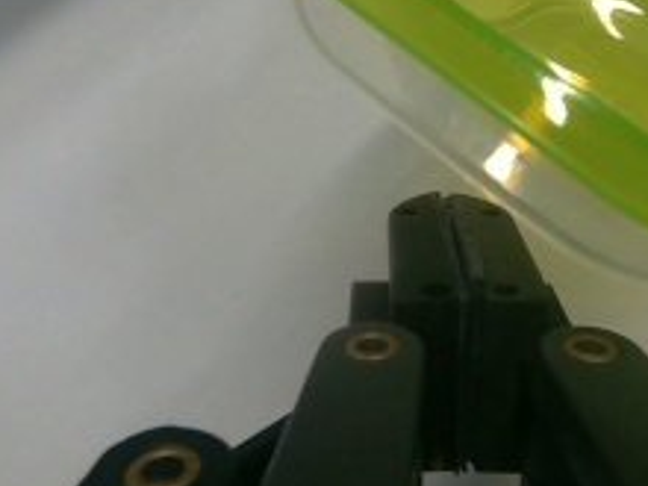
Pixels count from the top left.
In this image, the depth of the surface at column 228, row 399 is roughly 5 inches.
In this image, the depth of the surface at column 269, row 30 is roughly 6 inches.
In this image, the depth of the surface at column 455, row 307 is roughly 3 inches.
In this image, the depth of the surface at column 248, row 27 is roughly 6 inches.
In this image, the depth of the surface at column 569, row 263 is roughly 4 inches.
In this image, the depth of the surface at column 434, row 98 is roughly 5 inches.
